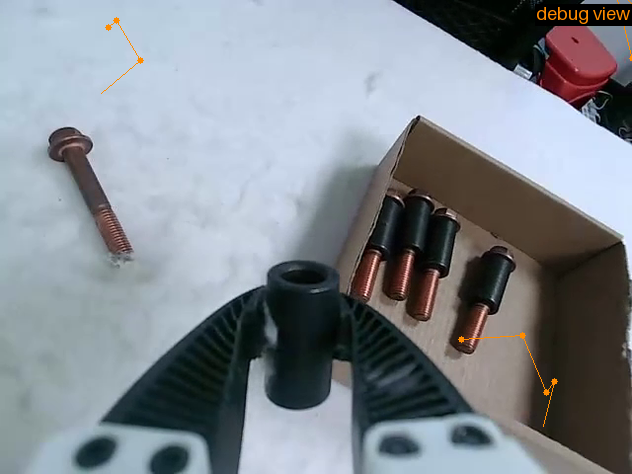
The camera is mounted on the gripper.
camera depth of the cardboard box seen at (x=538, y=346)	281 mm.
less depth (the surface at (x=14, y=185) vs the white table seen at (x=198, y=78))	The surface at (x=14, y=185).
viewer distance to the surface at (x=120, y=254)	217 mm.
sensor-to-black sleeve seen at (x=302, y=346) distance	119 mm.
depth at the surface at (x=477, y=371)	256 mm.
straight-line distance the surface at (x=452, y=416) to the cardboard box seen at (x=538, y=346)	228 mm.
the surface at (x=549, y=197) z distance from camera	271 mm.
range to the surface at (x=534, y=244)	301 mm.
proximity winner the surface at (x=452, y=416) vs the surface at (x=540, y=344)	The surface at (x=452, y=416).
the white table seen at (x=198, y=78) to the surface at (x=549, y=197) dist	237 mm.
